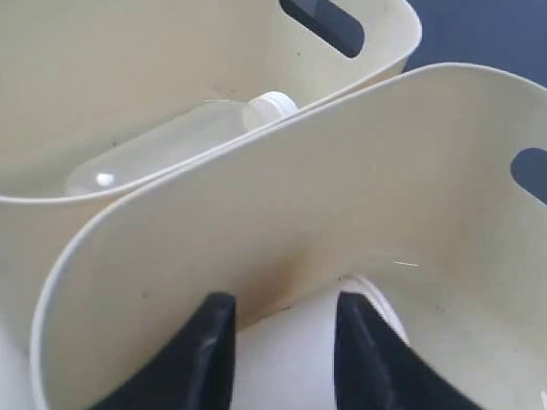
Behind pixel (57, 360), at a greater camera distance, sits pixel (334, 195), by 11.7 cm.
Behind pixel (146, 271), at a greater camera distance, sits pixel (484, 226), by 10.8 cm.
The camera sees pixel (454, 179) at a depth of 28.7 cm.
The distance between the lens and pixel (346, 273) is 31.6 cm.
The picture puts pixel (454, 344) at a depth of 29.7 cm.
